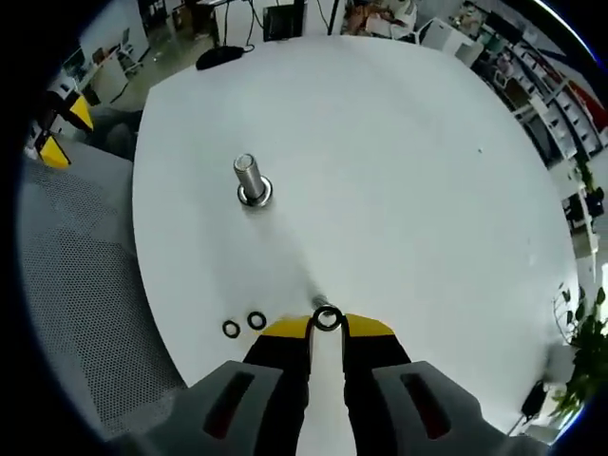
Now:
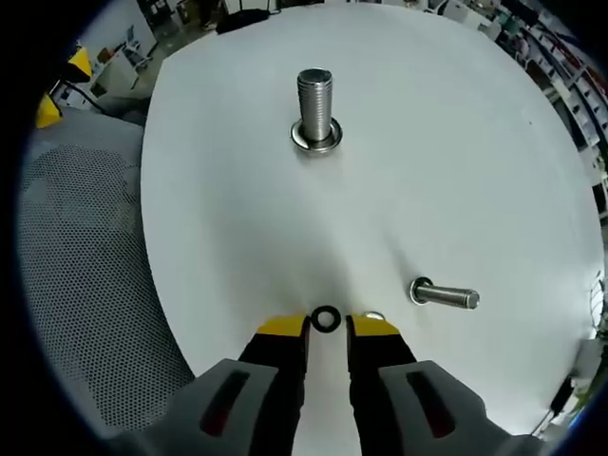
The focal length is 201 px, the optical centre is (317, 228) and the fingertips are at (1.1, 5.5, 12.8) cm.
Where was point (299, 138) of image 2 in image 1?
[242, 195]
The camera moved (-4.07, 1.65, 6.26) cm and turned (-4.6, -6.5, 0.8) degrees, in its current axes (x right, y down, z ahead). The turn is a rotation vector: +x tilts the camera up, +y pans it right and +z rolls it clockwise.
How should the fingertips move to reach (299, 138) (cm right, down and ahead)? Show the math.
Same point in image 1: (242, 195)
Lens distortion: too large to triangulate
Estimated depth ≈ 13.4 cm
Right of the camera ≈ -1.3 cm
Down from the camera ≈ -6.5 cm
From the fingertips = (right, down, depth) - fingertips = (-1.3, -6.5, 13.4) - (1.1, 5.5, 12.8) = (-2.4, -12.0, 0.6) cm
Would closing now pinch that exact spot? no
